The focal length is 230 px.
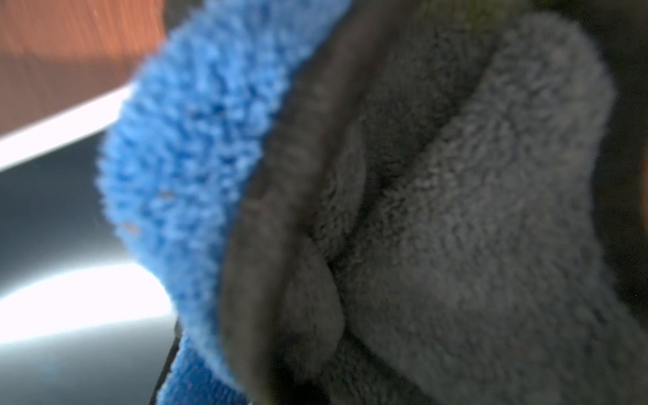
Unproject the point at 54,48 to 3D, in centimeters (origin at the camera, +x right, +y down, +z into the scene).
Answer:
(-13.3, -7.2, 11.5)

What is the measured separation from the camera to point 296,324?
0.193 ft

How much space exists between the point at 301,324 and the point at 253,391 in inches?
0.66

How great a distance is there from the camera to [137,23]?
0.087m

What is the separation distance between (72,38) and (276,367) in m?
0.160

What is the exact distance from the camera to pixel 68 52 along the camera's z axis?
111 mm

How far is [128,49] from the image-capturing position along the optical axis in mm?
94

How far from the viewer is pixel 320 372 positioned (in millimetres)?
66

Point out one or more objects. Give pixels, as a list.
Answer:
- screen (52,217)

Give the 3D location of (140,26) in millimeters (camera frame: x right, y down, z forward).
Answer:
(-68, -63, 87)

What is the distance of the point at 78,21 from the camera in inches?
3.94

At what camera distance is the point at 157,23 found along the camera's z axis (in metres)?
0.084

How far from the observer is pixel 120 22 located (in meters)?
0.091
